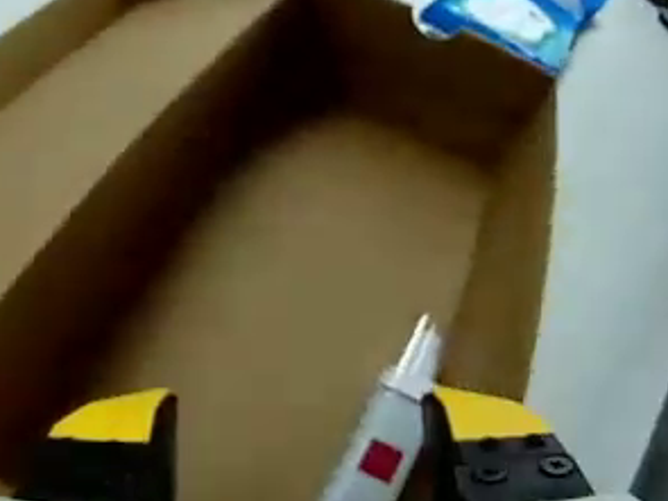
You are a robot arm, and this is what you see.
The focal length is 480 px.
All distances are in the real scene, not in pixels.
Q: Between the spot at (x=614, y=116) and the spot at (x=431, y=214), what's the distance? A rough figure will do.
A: 10in.
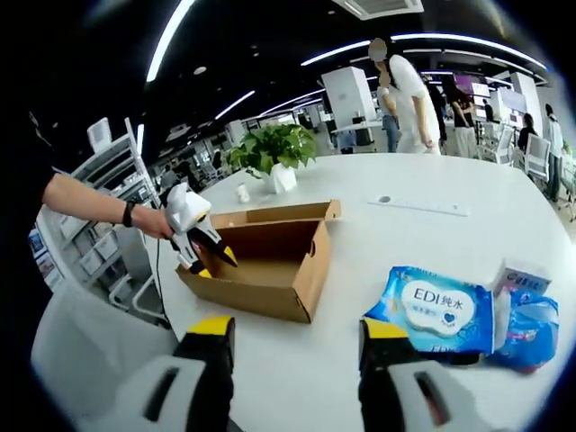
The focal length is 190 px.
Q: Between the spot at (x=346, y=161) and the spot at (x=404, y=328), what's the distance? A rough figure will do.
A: 37in.
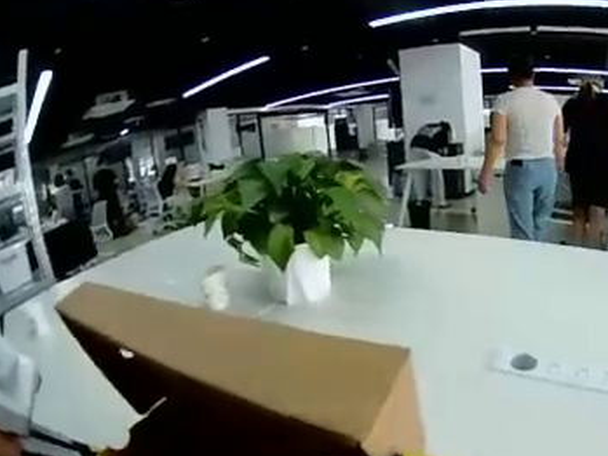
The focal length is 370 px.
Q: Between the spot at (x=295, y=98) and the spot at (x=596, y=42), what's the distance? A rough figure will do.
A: 200in.
